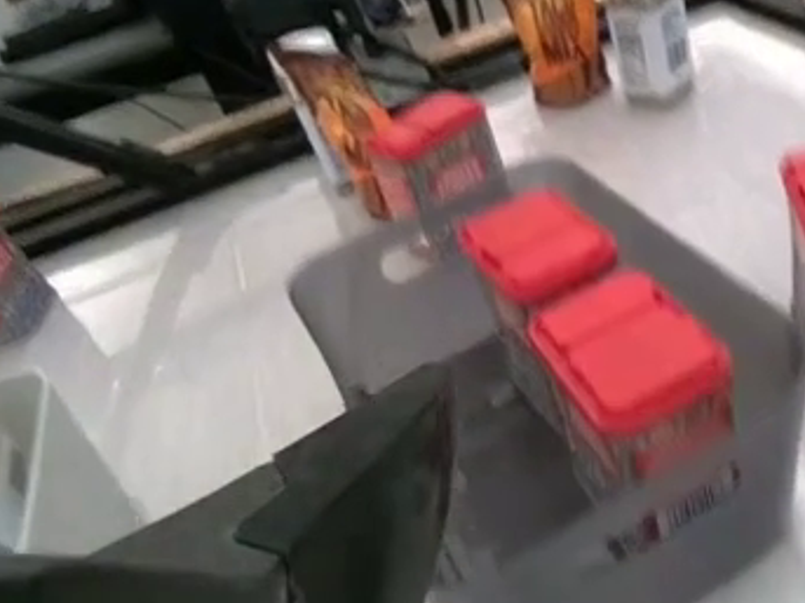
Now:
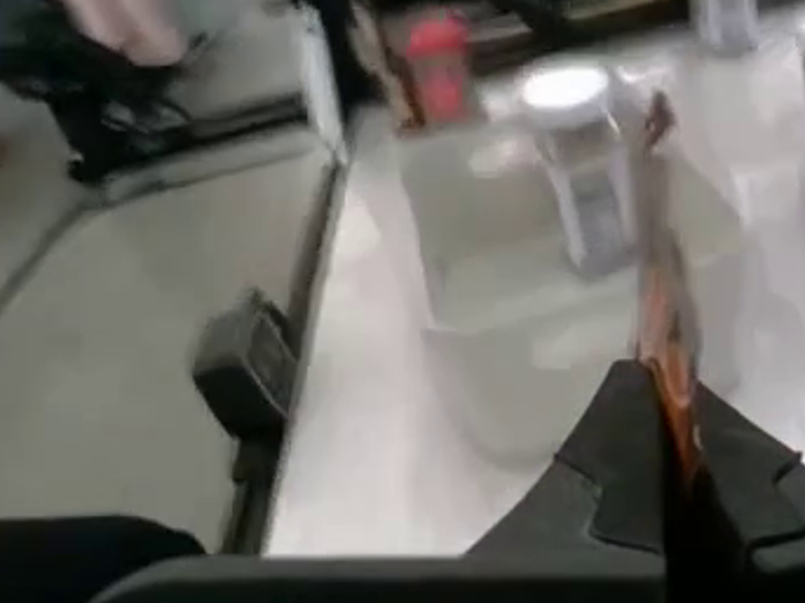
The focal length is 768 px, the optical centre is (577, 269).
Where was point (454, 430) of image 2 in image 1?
out of view
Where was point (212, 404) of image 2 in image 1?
out of view
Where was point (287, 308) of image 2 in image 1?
out of view
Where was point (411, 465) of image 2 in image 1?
out of view
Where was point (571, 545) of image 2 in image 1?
on the gripper
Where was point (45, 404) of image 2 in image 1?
out of view
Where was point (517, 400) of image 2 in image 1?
out of view
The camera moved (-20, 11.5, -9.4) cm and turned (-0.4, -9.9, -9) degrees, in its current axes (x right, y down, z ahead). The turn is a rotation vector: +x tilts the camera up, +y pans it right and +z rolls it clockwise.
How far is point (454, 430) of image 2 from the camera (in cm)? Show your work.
In image 1: out of view, so can't triangulate
Depth by eye ≈ 35.9 cm
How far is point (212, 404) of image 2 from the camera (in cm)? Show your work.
In image 1: out of view, so can't triangulate
Depth by eye ≈ 37.6 cm
